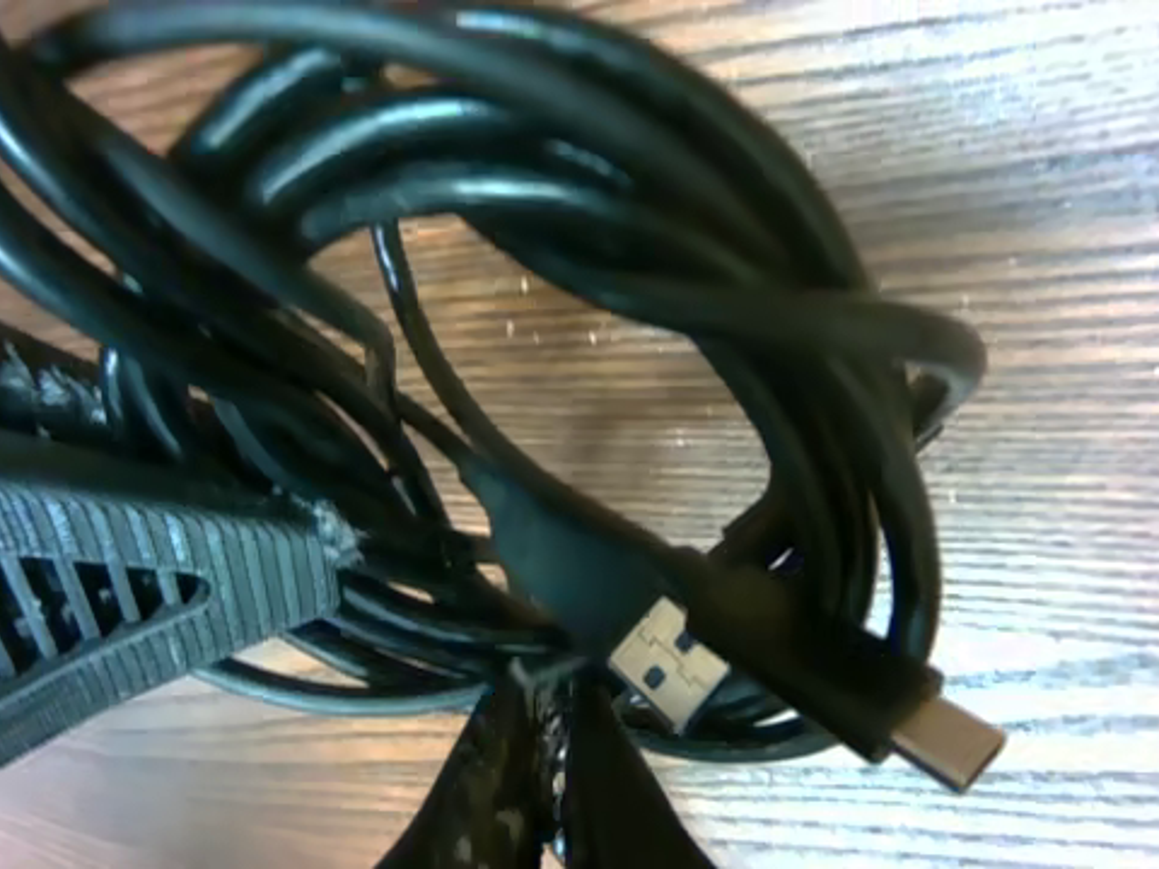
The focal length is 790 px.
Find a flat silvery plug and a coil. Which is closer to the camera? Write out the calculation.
Flat silvery plug: pixel (670, 657), depth ~ 9.3 cm
Coil: pixel (525, 218), depth ~ 6.5 cm
Compare the depths: 6.5 < 9.3
Closer: coil
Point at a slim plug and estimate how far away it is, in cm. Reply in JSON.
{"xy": [954, 749], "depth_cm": 6.7}
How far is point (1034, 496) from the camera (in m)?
0.145
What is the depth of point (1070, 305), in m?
0.135
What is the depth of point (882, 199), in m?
0.143
